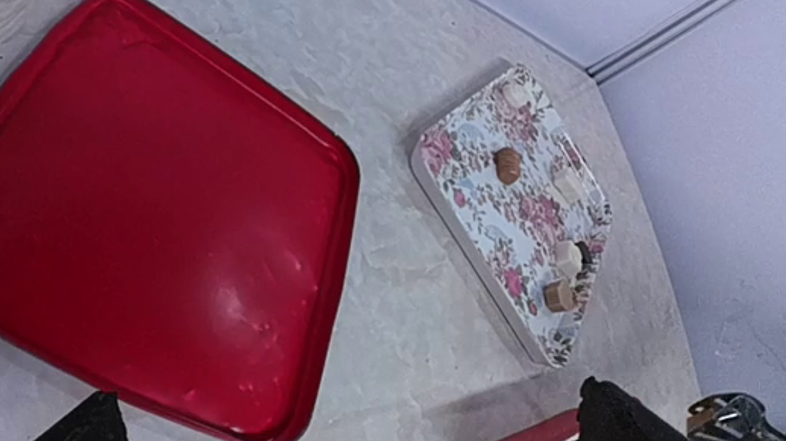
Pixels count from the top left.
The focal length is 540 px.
[request] Were the red lid dragged directly away from the gripper, would it drift left or right in this view?
[reply] left
[request] If a pan meant to centre the red lid went the right way but far too far, which edge of the view would the red lid drift toward, right or left?
[reply] right
